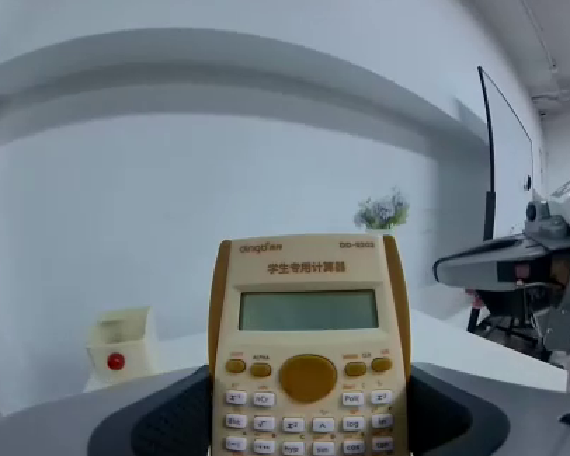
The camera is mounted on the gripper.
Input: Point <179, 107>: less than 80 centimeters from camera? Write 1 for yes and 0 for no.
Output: 1
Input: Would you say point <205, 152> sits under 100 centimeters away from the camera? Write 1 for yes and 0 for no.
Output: 1
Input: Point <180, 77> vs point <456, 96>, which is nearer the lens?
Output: Point <180, 77> is nearer.
